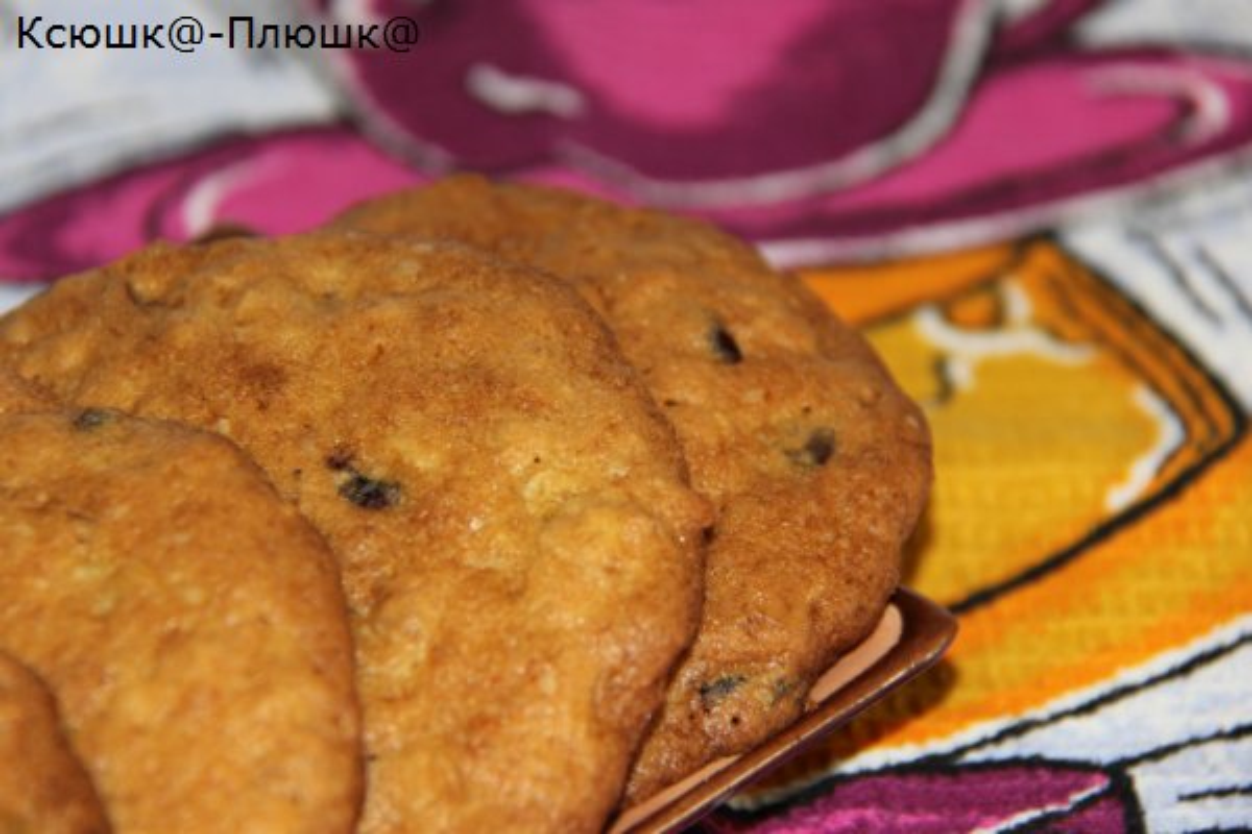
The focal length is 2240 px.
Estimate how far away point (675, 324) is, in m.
0.275
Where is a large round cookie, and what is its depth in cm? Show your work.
Location: (737, 436)
Endpoints: (587, 199), (841, 649)
Size in the image = √((841 - 587)² + (649 - 199)²) = 517 px
Actual size ≈ 6.2 cm
Distance from the camera = focal length × actual size / size in the image = 2240 × 6.2 / 517 = 26.9 cm
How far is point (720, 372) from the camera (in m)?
0.271
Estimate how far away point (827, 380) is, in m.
0.275
